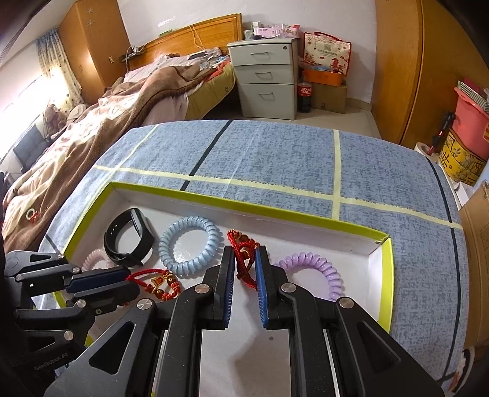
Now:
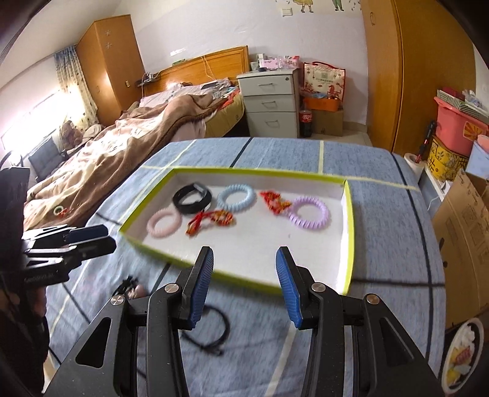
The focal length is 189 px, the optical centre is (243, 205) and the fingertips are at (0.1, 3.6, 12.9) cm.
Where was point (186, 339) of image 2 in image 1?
out of view
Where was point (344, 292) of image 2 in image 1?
out of view
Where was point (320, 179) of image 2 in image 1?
[341, 229]
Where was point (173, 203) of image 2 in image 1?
[104, 244]
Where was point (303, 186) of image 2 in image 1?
[307, 233]
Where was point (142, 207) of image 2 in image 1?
[78, 238]
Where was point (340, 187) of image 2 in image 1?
[375, 244]
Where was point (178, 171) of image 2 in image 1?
[117, 186]
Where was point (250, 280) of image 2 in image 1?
out of view
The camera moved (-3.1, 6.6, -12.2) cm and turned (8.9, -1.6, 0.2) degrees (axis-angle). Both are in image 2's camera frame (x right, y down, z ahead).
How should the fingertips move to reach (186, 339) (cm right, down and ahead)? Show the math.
In image 1: out of view, so can't triangulate
Estimated depth ≈ 14.1 cm
Right of the camera ≈ -5.4 cm
Down from the camera ≈ 12.9 cm
Offset = (right, down, depth) - fingertips = (-5.4, 12.9, 14.1) - (0.1, 3.6, 12.9) = (-5.5, 9.3, 1.2) cm
Is that point where the fingertips would close? no
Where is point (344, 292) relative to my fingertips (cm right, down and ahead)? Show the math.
In image 1: out of view, so can't triangulate
Estimated depth ≈ 12.2 cm
Right of the camera ≈ 8.0 cm
Down from the camera ≈ 6.9 cm
Offset = (right, down, depth) - fingertips = (8.0, 6.9, 12.2) - (0.1, 3.6, 12.9) = (7.9, 3.3, -0.7) cm
Is that point where the fingertips would close? no
